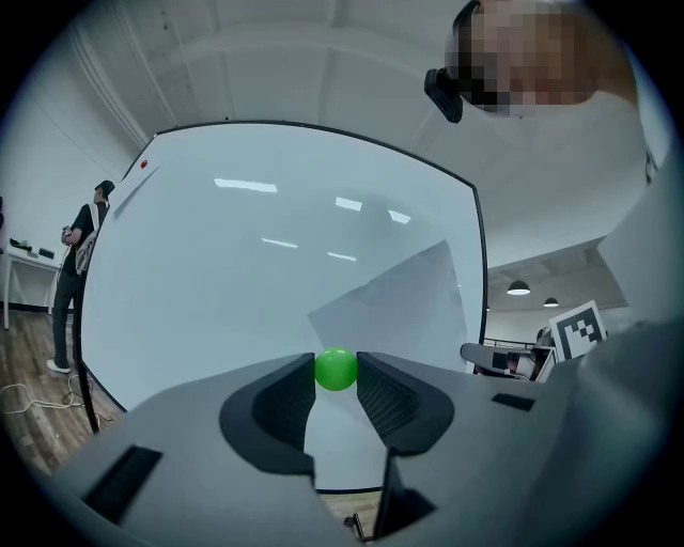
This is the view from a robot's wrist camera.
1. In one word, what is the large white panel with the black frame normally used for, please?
Writing
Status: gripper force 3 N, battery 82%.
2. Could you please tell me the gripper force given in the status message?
It is 3 N.
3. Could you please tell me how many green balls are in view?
Just one.
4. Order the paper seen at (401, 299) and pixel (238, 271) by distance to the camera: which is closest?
pixel (238, 271)
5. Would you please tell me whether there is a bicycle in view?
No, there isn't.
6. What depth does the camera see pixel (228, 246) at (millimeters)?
259 millimetres
